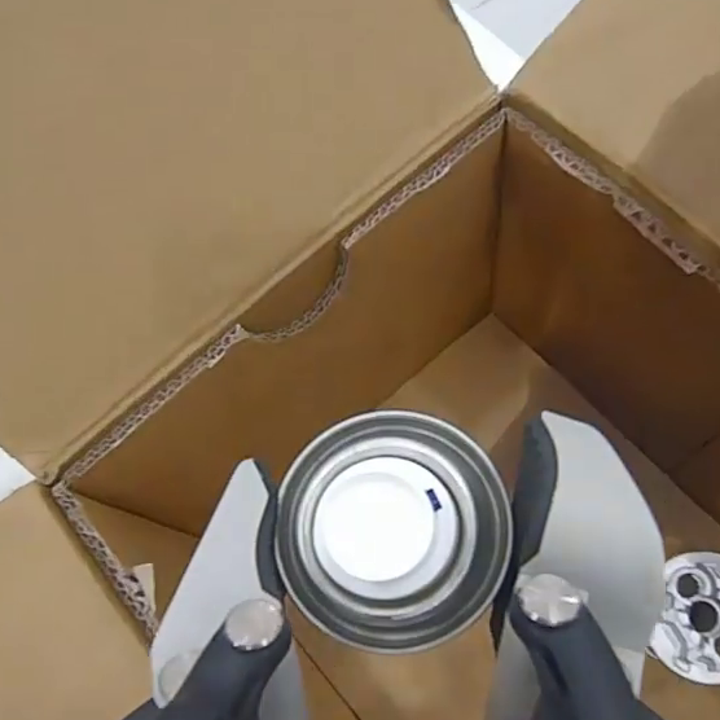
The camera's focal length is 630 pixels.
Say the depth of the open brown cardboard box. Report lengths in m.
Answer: About 0.197 metres from the camera.
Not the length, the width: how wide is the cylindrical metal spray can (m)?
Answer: 0.039 metres wide.
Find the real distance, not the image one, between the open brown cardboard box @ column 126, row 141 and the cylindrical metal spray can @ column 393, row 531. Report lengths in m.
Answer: It's about 0.170 metres.
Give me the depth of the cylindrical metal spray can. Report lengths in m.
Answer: It's roughly 0.103 metres from the lens.
